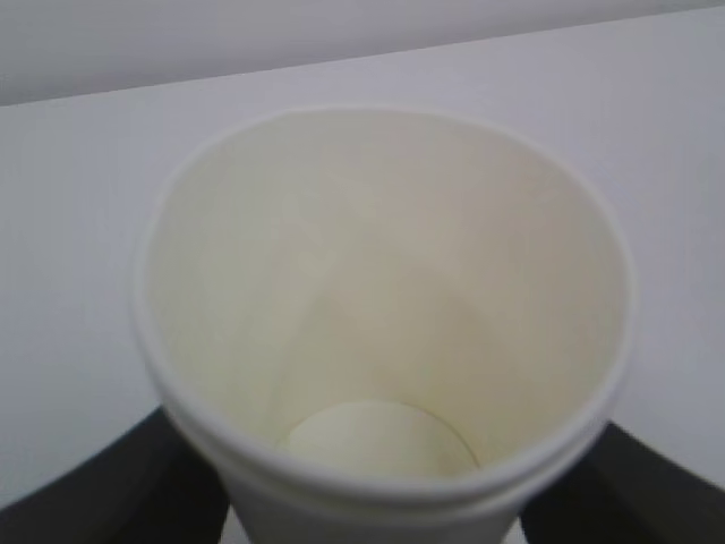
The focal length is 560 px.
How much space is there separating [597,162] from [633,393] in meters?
0.13

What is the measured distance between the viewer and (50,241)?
0.691ft

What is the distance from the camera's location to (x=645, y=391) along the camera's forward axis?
150 millimetres

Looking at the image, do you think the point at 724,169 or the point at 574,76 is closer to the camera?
the point at 724,169

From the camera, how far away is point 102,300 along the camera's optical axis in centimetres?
18.5

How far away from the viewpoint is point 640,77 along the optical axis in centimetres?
32.0

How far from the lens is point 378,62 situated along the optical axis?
35.4 cm

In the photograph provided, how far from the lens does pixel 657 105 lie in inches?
11.41

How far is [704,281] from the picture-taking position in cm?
18.3

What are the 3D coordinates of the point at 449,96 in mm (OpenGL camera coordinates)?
(48, 86, -307)

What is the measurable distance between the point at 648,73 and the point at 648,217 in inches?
6.06

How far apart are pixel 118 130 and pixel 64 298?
0.13 meters

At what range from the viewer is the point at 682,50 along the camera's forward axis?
1.154ft

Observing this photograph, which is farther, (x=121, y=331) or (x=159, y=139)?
(x=159, y=139)

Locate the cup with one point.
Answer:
(385, 306)

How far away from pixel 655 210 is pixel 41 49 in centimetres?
34.0

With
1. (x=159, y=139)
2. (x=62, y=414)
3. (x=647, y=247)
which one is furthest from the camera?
(x=159, y=139)

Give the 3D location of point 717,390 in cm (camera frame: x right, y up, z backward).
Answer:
(9.5, -3.6, -15.0)
